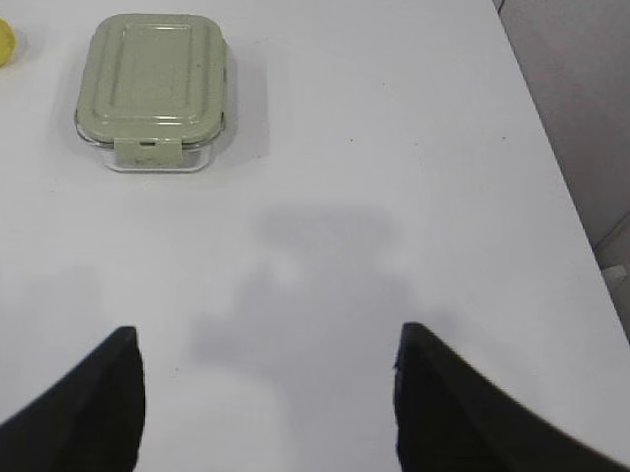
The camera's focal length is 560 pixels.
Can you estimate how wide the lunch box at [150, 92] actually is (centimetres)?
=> 11 centimetres
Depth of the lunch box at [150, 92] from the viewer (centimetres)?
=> 42 centimetres
